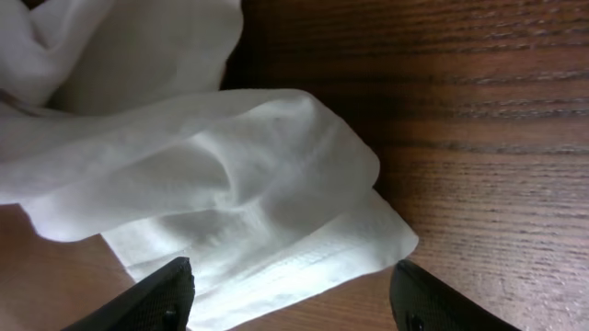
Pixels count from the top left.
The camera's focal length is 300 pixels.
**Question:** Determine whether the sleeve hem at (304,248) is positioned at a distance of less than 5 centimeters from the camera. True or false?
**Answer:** False.

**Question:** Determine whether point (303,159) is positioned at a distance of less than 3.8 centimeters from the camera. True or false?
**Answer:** False.

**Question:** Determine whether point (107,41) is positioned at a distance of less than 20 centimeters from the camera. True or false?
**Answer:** True.

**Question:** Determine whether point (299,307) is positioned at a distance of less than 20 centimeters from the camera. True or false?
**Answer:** True.

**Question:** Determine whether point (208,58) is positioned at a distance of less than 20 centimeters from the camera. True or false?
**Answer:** True.

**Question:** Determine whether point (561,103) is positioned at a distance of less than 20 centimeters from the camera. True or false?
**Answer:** True.

